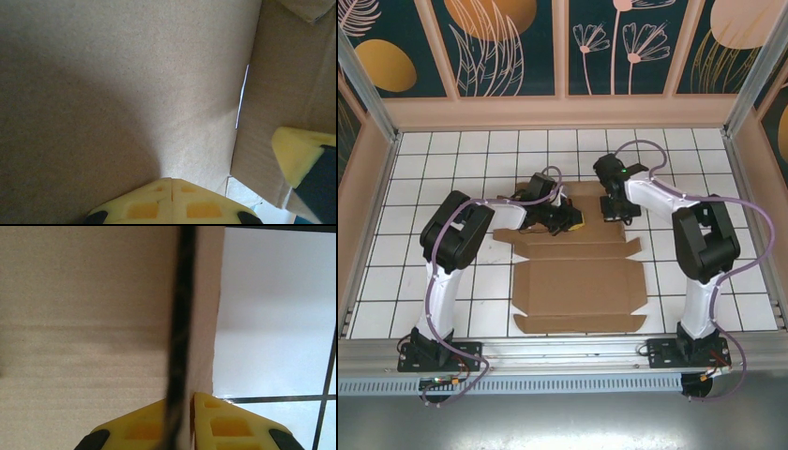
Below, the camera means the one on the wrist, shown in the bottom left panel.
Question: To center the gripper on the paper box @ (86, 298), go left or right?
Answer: left

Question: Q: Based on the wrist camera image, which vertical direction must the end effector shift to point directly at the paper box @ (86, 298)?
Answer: up

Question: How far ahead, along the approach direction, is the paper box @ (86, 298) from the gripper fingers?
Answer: approx. 4.0 cm

